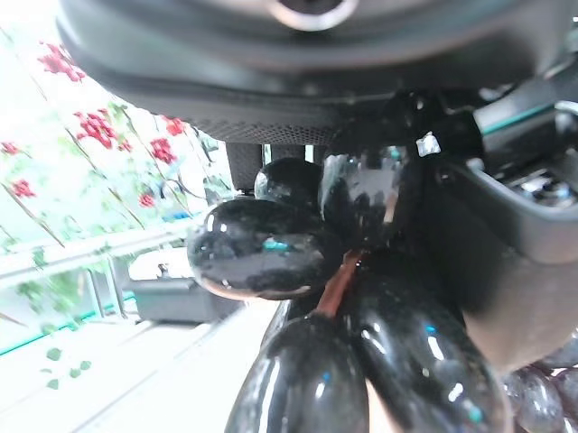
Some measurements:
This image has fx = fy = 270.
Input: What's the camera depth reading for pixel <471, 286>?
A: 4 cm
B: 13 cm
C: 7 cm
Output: C: 7 cm
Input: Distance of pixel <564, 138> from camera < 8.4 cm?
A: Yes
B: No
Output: A: Yes
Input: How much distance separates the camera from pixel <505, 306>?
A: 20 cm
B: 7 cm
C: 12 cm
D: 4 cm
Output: B: 7 cm
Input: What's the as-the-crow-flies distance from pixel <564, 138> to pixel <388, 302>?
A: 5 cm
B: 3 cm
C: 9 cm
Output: A: 5 cm
